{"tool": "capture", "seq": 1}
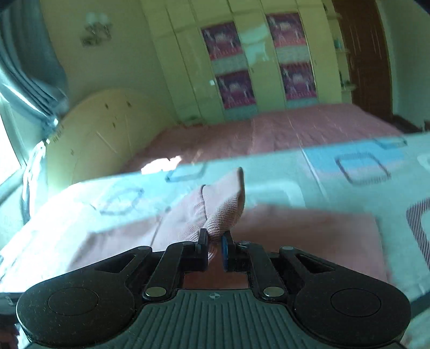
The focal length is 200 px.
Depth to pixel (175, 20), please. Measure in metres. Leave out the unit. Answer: 1.72
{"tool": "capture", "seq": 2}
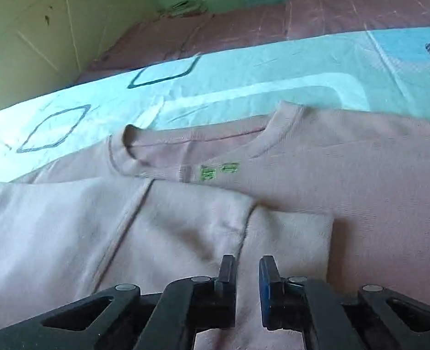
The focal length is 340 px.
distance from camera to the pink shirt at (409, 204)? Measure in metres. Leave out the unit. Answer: 0.19
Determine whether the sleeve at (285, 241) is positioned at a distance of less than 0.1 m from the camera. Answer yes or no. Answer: no
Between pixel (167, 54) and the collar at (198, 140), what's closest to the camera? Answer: collar at (198, 140)
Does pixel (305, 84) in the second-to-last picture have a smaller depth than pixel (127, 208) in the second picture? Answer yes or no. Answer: no
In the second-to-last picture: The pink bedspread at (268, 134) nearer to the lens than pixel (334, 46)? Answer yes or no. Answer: yes
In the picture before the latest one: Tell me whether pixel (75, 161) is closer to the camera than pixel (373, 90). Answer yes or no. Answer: yes
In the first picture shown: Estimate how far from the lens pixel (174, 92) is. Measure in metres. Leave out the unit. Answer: 2.30
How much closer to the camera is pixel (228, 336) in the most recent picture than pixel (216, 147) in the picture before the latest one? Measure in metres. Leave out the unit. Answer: 1.27
